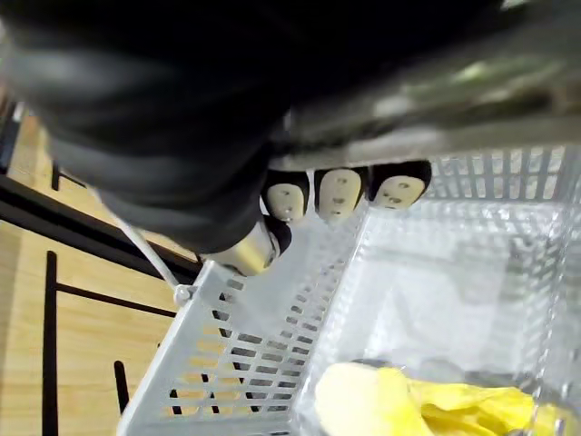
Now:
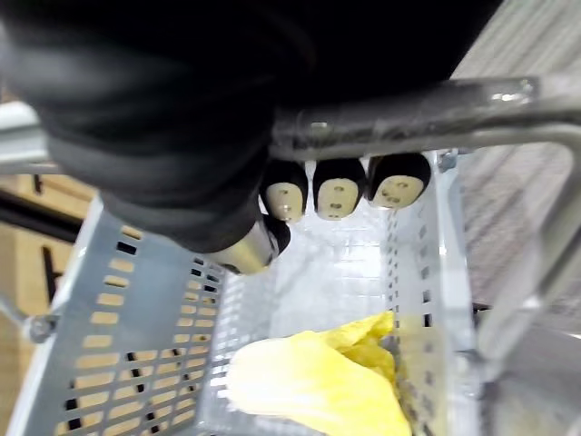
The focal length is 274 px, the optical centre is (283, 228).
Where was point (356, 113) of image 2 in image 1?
moved
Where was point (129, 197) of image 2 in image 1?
on the gripper
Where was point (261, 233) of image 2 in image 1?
on the gripper
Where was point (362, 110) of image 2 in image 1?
moved
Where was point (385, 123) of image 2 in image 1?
moved
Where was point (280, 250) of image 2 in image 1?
on the gripper
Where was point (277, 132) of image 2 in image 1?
on the gripper
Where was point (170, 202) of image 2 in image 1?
on the gripper
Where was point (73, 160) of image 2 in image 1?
on the gripper
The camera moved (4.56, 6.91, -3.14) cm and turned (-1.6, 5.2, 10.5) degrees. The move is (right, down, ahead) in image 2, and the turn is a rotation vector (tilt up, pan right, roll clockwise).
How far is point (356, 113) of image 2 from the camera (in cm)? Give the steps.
In image 1: it moved, so can't triangulate
Depth: about 6.4 cm
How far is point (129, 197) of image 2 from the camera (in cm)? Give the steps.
In image 1: it moves with the camera, so can't triangulate
Depth: about 6.1 cm
